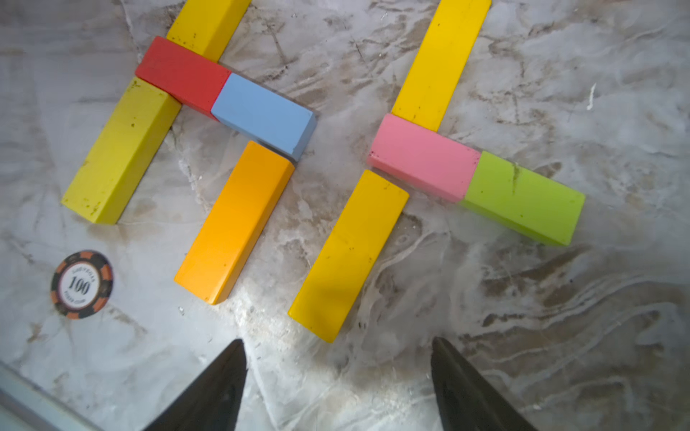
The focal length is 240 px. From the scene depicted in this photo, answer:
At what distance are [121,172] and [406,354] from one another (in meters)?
0.20

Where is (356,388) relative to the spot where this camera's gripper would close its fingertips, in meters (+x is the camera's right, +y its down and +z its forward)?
(0.009, 0.045, 0.047)

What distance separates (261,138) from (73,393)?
18.9cm

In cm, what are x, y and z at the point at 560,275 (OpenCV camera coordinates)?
(13.0, 3.4, 14.3)

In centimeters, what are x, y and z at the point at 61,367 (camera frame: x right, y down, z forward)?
(-17.6, 9.1, 15.3)

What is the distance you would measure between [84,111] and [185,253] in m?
0.12

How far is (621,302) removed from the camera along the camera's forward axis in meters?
0.14

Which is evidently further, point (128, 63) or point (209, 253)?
point (128, 63)

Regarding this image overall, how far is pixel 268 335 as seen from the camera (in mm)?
148

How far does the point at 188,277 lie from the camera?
140mm

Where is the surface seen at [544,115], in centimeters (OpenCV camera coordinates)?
(13.1, -5.9, 15.5)

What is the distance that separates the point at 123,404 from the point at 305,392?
113mm

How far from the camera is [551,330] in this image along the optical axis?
0.14 meters

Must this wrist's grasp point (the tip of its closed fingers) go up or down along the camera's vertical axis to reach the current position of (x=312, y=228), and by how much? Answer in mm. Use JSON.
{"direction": "up", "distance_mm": 42}

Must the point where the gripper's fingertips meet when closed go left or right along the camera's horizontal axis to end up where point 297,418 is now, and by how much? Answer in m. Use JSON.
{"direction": "left", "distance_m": 0.026}

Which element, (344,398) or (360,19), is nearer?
(344,398)

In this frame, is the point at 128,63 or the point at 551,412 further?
the point at 128,63

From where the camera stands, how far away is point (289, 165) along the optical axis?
14.7 cm

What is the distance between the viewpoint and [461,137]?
0.512ft

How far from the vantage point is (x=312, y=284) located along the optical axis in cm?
13.5

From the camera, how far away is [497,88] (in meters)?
0.16

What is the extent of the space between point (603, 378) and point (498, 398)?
132 mm

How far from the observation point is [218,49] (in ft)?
0.55

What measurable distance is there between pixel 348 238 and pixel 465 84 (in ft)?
0.41

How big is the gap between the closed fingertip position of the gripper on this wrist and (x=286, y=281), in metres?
0.07
